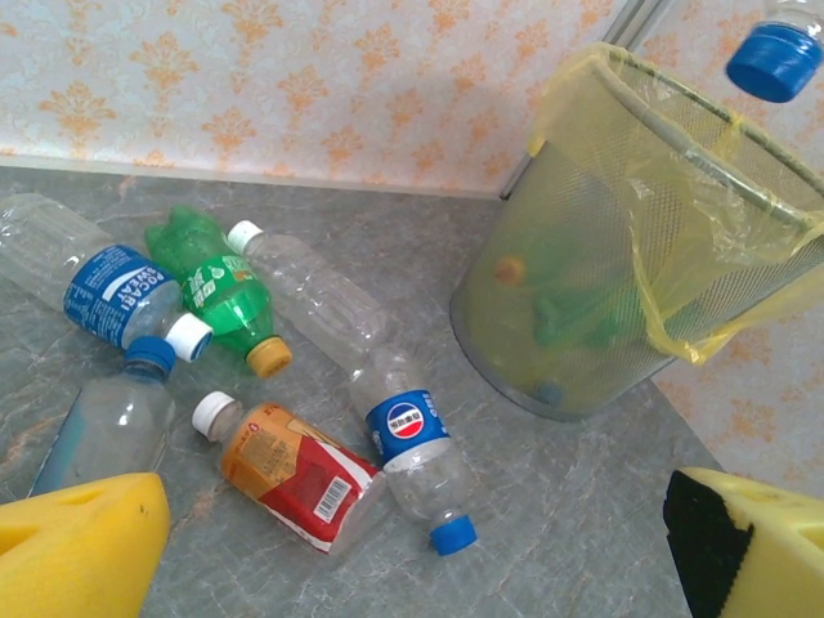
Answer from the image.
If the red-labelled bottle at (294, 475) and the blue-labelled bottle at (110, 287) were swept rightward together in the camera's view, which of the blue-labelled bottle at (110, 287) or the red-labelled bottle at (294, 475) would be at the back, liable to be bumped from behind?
The blue-labelled bottle
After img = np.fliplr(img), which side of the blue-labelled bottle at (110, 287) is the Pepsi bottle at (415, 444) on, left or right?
Left
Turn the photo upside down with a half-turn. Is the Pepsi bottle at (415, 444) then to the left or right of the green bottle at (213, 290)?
Left
